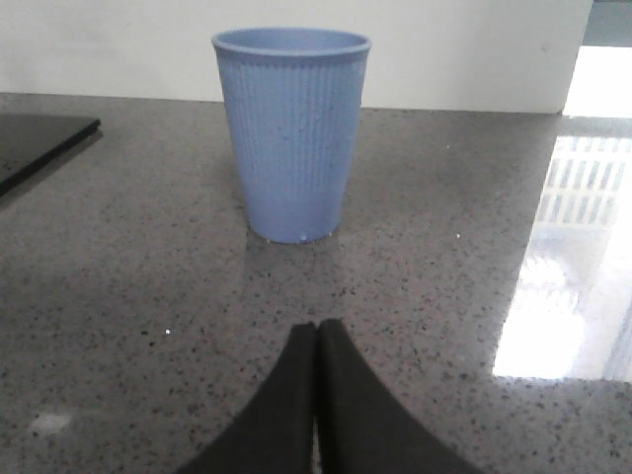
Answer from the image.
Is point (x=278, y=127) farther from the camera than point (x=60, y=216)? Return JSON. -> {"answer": false}
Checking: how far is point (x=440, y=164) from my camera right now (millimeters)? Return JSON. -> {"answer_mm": 400}
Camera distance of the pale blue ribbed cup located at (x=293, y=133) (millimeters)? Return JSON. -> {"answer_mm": 239}
